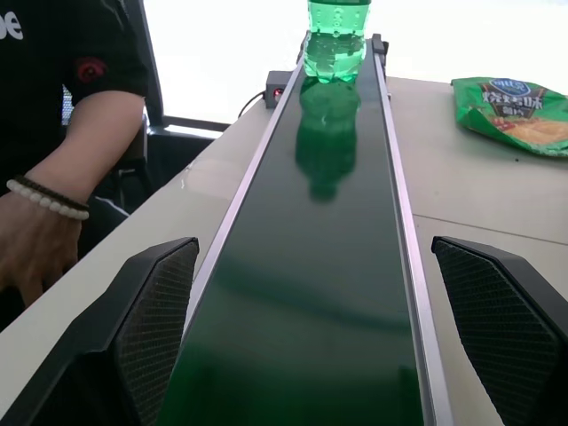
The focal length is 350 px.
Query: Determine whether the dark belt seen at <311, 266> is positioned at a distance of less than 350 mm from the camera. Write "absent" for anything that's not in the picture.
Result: Yes
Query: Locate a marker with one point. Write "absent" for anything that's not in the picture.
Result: absent
